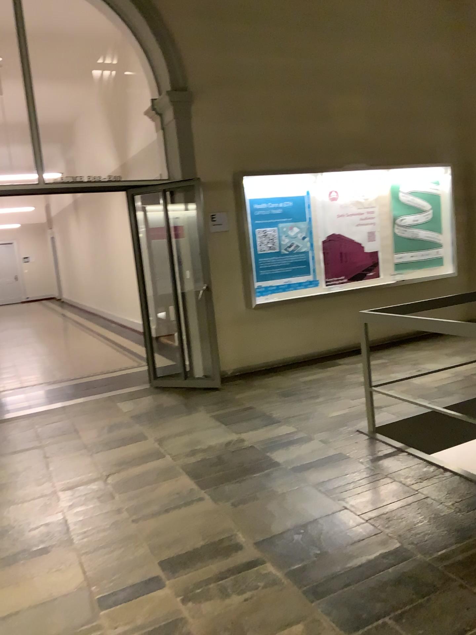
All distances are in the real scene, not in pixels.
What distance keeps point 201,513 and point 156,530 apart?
0.27 m

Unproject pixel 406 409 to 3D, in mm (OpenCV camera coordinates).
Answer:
(1386, 806, 4309)

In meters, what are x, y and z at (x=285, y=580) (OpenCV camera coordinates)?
(0.21, 1.16, 2.27)

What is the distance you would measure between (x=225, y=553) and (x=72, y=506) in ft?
3.60

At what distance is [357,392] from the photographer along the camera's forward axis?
484 cm

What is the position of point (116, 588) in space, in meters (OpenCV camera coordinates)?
(-0.53, 1.22, 2.33)

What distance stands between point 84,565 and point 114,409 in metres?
2.41

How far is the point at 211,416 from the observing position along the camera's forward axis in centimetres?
450

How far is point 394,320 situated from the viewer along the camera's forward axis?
11.9 feet

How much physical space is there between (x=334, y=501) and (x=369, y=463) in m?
0.53

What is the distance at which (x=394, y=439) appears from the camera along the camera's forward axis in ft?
12.1

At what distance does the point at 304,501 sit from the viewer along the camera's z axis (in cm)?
293

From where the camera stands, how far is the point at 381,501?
2.85 m

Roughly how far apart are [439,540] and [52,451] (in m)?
2.80

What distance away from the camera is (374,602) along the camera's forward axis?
209 cm

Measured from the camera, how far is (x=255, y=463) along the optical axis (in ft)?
11.5

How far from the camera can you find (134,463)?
365 centimetres
